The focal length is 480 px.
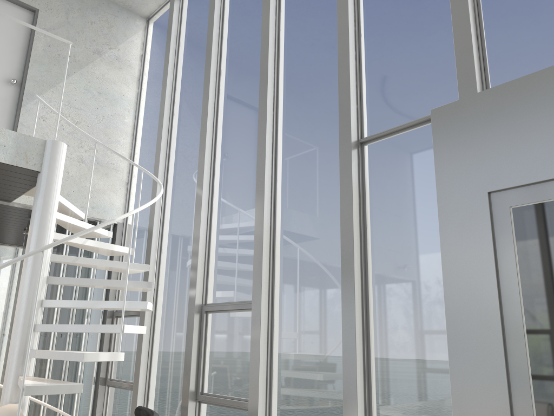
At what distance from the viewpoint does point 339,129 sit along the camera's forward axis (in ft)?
11.5

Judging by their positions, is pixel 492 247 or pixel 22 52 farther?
pixel 22 52

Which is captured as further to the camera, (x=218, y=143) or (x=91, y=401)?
(x=91, y=401)

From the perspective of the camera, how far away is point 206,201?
15.4 feet

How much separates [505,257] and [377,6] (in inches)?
85.2

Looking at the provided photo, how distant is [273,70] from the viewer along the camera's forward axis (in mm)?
4355

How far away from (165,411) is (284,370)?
66.4 inches

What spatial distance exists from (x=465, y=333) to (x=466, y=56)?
5.27 feet

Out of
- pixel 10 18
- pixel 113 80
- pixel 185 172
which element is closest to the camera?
pixel 10 18

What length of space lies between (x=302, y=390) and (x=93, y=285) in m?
2.04

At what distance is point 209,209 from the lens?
4.69 metres

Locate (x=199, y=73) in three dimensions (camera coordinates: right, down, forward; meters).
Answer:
(-0.88, -1.52, 5.45)

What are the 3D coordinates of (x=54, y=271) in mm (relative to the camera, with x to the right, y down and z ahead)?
(-2564, 728, 5540)

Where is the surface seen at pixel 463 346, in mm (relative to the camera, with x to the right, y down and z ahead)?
(982, 729, 2529)

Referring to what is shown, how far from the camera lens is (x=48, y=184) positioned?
165 inches

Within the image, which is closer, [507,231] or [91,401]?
[507,231]

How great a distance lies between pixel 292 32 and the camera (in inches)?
171

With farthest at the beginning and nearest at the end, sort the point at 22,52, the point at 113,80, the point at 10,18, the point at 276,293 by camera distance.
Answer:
the point at 113,80, the point at 22,52, the point at 10,18, the point at 276,293

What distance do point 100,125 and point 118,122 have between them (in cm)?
25

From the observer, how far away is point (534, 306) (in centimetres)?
235

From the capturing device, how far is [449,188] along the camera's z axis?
277 centimetres

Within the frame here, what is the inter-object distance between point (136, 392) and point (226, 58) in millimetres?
3554

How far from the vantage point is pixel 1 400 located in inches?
147
